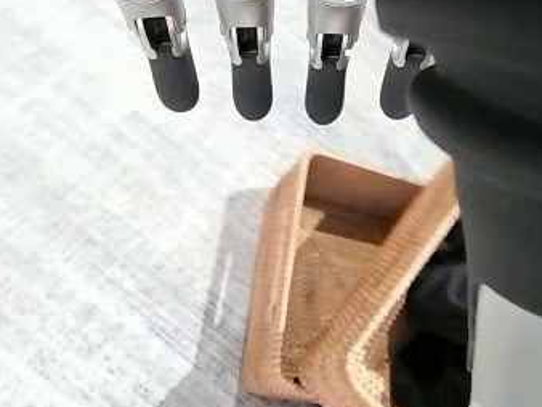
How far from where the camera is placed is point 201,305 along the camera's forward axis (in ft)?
1.945

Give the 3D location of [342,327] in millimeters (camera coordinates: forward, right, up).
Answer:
(447, 65, -113)

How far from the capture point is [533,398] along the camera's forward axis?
0.224 feet

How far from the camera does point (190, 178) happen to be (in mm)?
650

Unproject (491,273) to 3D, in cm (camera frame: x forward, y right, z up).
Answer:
(6.6, 2.9, -0.9)

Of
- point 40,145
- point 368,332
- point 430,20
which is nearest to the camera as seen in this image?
point 430,20

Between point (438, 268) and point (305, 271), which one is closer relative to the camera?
point (438, 268)

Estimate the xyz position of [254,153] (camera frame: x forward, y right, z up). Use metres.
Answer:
(0.696, -0.023, 0.070)

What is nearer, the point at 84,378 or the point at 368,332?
the point at 368,332

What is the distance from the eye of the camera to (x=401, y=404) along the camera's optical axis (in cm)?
48.4

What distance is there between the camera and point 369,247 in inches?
26.99

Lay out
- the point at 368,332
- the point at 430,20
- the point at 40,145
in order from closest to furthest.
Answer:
the point at 430,20 < the point at 368,332 < the point at 40,145

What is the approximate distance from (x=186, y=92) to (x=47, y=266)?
458 millimetres

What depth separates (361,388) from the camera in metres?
0.387

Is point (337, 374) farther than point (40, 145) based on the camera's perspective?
No

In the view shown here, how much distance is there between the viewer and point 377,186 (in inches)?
24.46

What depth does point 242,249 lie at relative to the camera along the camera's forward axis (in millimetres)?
637

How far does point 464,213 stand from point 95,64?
67.9 cm

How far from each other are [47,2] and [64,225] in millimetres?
317

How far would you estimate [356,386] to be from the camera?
388 mm

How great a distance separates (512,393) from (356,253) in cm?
61.2

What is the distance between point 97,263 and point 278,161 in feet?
0.915

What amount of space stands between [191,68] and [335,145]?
59.9 cm
